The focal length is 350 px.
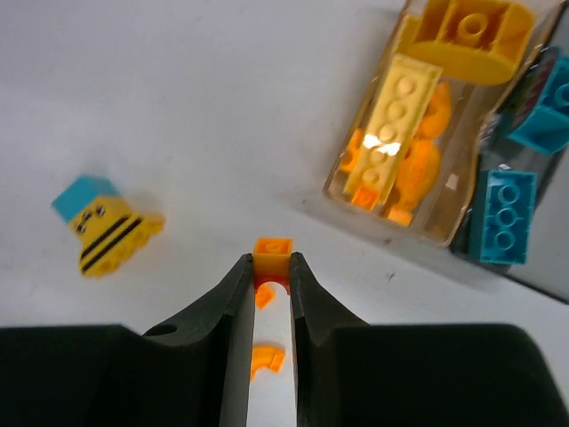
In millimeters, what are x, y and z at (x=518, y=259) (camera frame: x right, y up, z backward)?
(159, -30, -239)

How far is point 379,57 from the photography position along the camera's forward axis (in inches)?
10.32

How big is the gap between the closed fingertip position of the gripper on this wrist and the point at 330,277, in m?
0.131

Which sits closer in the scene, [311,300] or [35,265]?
[311,300]

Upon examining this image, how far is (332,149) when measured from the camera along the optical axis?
267mm

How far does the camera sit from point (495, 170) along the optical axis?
236 millimetres

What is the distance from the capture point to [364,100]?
0.256 metres

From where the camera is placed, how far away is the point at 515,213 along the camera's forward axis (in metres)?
0.237

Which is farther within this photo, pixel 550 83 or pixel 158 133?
pixel 158 133

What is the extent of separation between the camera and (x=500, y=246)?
0.240 meters

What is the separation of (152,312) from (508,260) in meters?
0.267

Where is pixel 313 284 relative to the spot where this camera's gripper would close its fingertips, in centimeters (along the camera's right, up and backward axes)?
(1.3, -0.2, 4.1)

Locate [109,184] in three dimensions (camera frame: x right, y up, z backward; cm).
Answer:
(-13.9, 2.5, -27.4)

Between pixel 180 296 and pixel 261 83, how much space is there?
0.177m

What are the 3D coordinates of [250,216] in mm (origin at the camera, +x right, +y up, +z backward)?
(-28, 0, -272)

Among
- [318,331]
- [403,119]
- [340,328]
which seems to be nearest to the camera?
[340,328]

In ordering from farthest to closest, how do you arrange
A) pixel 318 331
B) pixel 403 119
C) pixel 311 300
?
1. pixel 403 119
2. pixel 311 300
3. pixel 318 331

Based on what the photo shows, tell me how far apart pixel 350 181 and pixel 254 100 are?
0.097 meters

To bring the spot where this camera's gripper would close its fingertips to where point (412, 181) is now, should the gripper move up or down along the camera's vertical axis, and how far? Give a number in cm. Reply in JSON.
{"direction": "up", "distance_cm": 4.2}

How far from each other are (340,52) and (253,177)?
0.115m

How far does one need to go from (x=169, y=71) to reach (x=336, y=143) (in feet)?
0.462

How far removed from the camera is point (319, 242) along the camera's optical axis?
270 millimetres

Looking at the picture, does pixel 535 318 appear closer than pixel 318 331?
No

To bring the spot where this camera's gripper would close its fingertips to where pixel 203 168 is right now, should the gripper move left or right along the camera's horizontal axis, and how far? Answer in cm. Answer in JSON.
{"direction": "left", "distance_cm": 5.9}

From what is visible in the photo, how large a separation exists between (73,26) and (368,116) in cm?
24.1

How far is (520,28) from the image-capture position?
198 mm

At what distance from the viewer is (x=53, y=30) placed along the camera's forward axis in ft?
0.900
